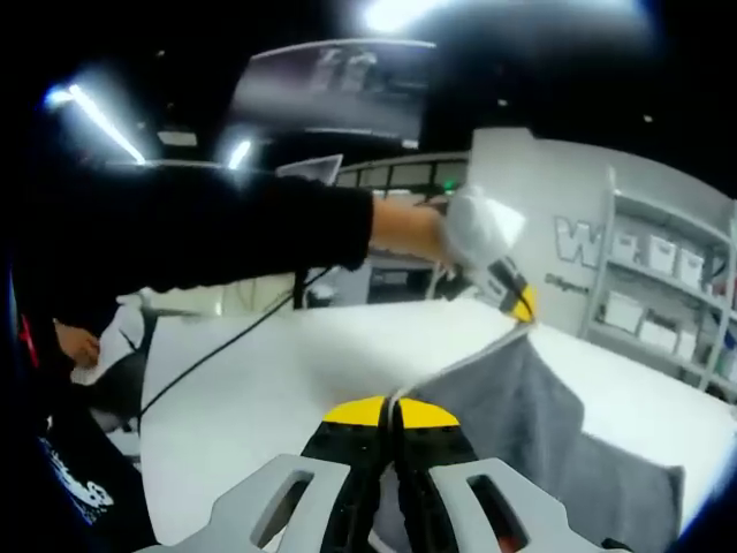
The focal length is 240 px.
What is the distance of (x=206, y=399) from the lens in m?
0.213

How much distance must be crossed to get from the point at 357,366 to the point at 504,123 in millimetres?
3137

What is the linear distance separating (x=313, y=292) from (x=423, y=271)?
1231 mm

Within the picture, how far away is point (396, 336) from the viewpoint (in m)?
0.537

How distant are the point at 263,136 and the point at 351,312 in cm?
56.2

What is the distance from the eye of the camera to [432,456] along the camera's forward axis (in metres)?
0.063

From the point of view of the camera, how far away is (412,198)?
4.001 m

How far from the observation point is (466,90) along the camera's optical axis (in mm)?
1876

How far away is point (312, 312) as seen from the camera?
22.73 inches

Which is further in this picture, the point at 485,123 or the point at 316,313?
the point at 485,123

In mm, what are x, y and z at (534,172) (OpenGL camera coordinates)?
(1694, 1293, -2148)

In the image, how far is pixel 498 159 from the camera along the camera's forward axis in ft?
7.888

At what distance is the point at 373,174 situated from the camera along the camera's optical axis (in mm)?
4588

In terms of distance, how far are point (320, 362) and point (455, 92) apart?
115.65 inches

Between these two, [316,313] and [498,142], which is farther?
[498,142]

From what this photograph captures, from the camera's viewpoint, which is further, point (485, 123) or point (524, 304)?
point (485, 123)

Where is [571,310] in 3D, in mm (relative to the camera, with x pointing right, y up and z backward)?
(1932, -242, -1973)
